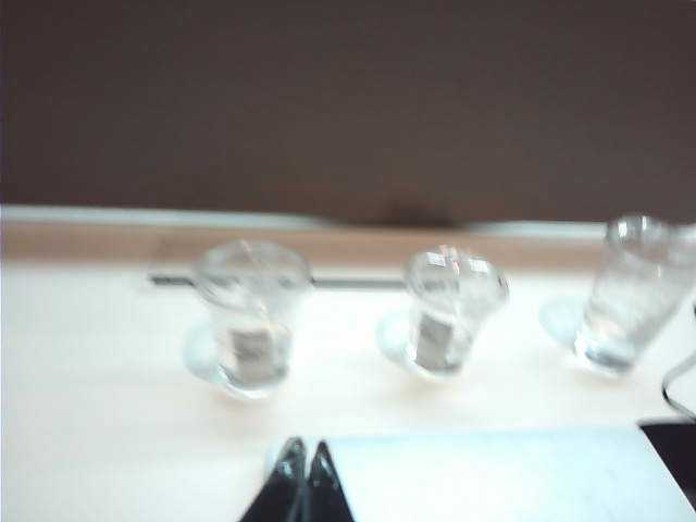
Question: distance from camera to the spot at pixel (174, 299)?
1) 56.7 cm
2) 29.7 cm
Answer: 1) 56.7 cm

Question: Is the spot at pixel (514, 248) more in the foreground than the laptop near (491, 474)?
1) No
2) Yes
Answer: 1) No

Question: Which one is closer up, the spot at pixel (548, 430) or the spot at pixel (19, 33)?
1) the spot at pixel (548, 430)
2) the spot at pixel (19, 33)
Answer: 1) the spot at pixel (548, 430)

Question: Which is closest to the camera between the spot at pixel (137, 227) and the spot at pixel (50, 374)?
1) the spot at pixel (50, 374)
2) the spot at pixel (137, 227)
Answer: 1) the spot at pixel (50, 374)

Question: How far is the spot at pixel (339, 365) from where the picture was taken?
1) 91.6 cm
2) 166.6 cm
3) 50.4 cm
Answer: 3) 50.4 cm

